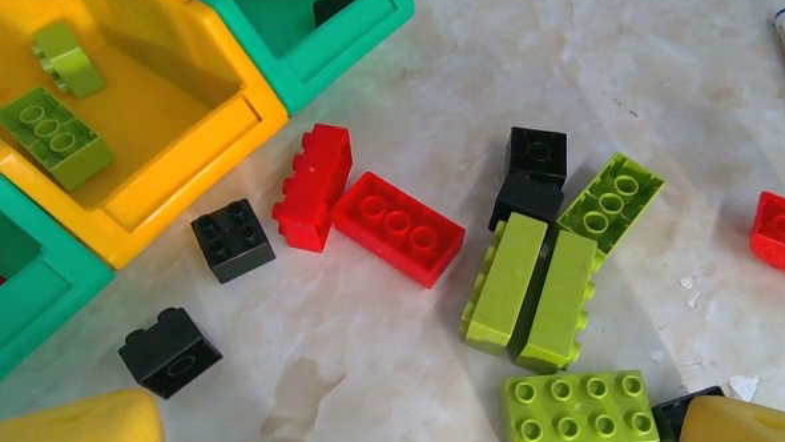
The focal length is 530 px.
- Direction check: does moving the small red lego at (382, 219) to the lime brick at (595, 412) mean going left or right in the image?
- Right.
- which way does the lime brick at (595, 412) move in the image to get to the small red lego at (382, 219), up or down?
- Up.
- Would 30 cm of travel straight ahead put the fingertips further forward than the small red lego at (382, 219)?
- Yep.
